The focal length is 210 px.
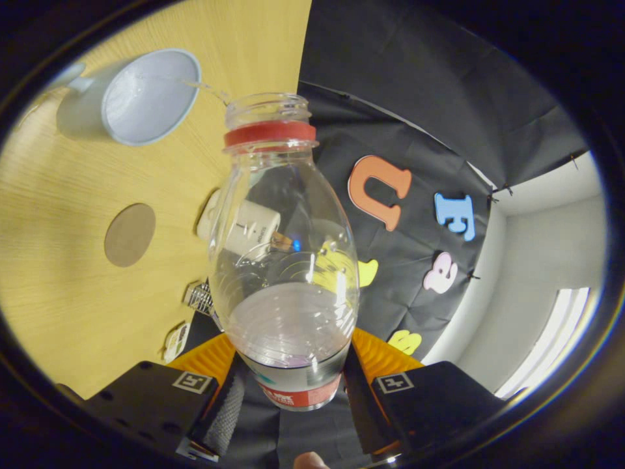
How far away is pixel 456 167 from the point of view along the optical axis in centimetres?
105.8

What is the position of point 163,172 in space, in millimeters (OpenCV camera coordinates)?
(-235, -118, 266)

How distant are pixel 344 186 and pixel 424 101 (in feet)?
2.152

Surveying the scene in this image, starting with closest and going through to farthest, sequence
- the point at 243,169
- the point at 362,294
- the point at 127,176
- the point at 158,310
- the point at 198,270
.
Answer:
the point at 243,169, the point at 127,176, the point at 158,310, the point at 198,270, the point at 362,294

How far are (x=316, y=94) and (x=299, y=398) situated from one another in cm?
119.9

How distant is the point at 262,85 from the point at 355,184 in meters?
0.608

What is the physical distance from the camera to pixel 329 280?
8.2 centimetres

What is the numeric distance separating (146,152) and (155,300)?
355 millimetres

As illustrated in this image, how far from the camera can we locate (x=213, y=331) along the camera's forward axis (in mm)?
730

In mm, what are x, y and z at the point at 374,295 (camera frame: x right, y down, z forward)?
(292, 318, 923)

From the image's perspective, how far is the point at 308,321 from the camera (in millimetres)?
81

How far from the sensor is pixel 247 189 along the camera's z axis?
0.076m

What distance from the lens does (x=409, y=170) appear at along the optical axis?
0.985m

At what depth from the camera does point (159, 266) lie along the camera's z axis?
35.0 centimetres

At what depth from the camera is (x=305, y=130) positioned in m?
0.077

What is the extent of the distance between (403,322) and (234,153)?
1193 millimetres

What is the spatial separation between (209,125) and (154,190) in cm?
18.0

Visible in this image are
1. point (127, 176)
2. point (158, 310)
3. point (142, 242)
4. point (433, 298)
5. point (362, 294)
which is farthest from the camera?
point (433, 298)

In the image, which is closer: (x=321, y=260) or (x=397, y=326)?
(x=321, y=260)

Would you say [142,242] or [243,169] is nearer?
[243,169]

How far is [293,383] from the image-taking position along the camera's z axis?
0.288 ft

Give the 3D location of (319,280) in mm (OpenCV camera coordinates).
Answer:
(3, 20, 80)
